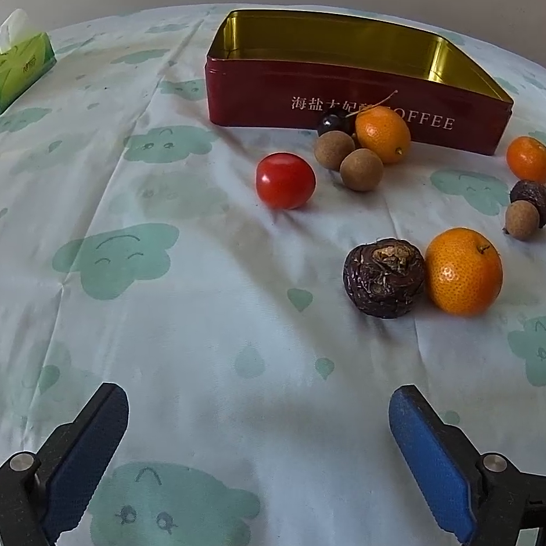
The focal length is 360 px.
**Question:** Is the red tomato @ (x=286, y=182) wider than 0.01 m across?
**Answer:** Yes.

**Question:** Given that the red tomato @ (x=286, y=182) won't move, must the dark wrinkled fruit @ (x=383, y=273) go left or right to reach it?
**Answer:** Left.

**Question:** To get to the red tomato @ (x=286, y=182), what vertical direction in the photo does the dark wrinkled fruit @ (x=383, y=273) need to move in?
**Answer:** Up.

